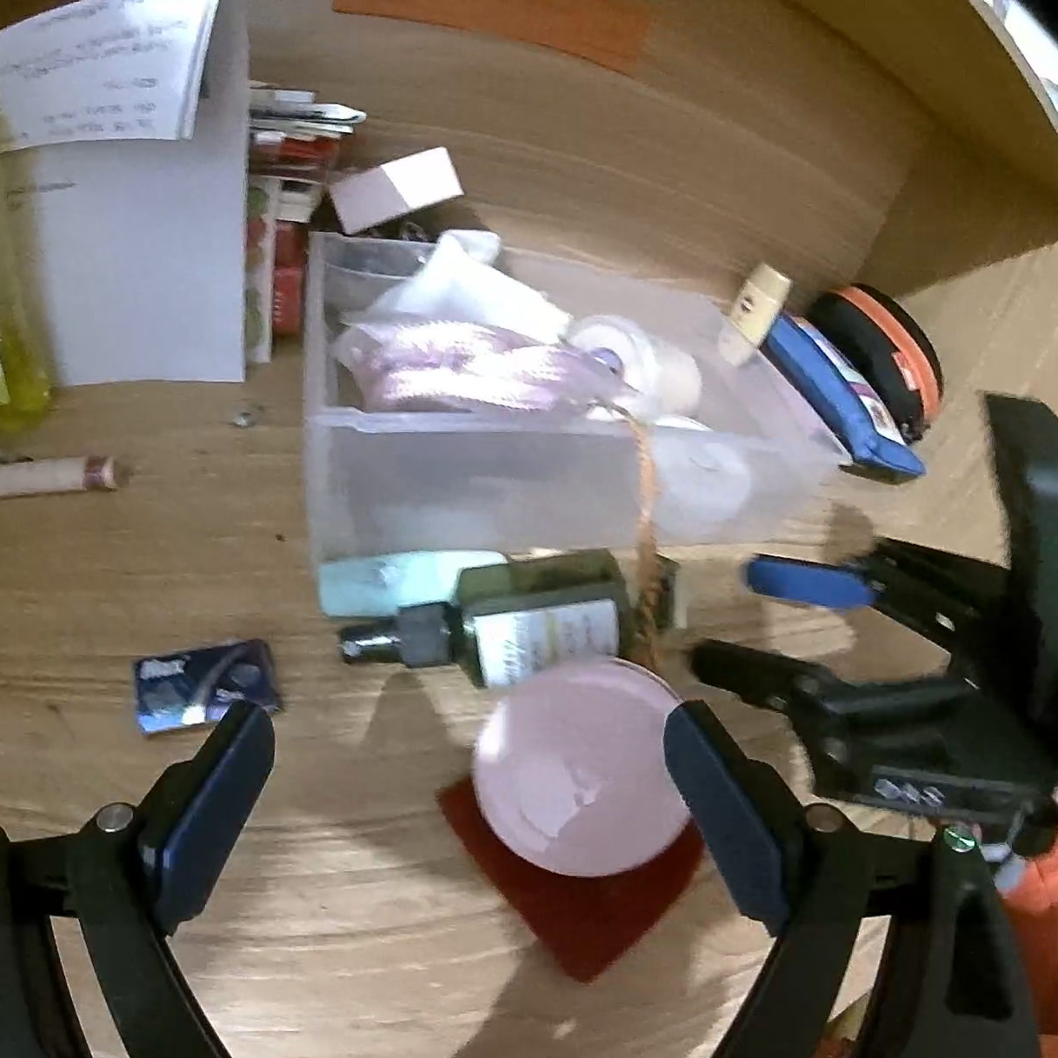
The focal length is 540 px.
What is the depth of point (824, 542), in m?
0.293
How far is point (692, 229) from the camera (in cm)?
35.2
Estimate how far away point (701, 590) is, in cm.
24.0
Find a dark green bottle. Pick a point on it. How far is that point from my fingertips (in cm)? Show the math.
Where the fingertips would meet: pixel (468, 703), depth ≈ 13.1 cm
Dark green bottle: pixel (520, 617), depth ≈ 15.6 cm
Forward = object depth − fingertip depth = 15.6 − 13.1 = 2.5 cm
Right of the fingertips ≈ 1.5 cm
Down from the fingertips ≈ -1.9 cm
Distance = √(forward² + right² + down²) = √(2.5² + 1.5² + (-1.9)²) = 3.5 cm
